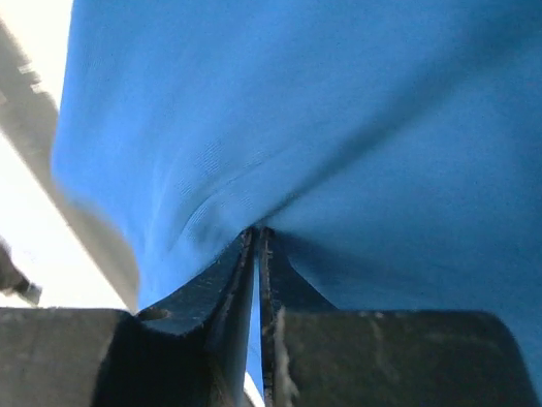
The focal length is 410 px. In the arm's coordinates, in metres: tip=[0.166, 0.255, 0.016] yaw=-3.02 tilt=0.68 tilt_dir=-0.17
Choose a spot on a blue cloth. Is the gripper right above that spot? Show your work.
Blue cloth: at (382, 104)
Going straight down, the gripper lands at: (262, 235)
Offset right in the picture ≈ 0.035 m
Offset up in the picture ≈ 0.063 m
Picture right, in the arm's axes = (cos(yaw), sin(yaw)) = (cos(-3.02), sin(-3.02)) = (-0.993, -0.121)
Picture up, in the arm's axes = (-sin(yaw), cos(yaw)) = (0.121, -0.993)
Move = offset right × picture right + offset up × picture up = 0.035 × (-0.993, -0.121) + 0.063 × (0.121, -0.993) = (-0.027, -0.067) m
Target = tip + move = (0.166, 0.255) + (-0.027, -0.067) = (0.139, 0.188) m
Length of the move = √((-0.027)² + (-0.067)²) = 0.072 m
Lined up (within 0.02 m)? 0.072 ≥ 0.02, so no
